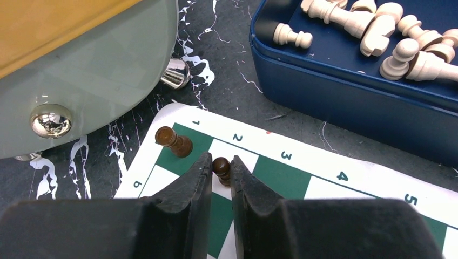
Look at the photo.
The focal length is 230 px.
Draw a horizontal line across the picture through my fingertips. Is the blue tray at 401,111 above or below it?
The blue tray at 401,111 appears above the fingertips in the picture.

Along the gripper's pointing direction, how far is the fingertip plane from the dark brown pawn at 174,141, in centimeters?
1.3 cm from the fingertips.

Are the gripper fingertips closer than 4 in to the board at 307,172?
Yes

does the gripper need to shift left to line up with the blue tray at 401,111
No

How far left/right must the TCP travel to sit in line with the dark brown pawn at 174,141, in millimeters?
Probably 32 mm to the left.

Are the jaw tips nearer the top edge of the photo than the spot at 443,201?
Yes.

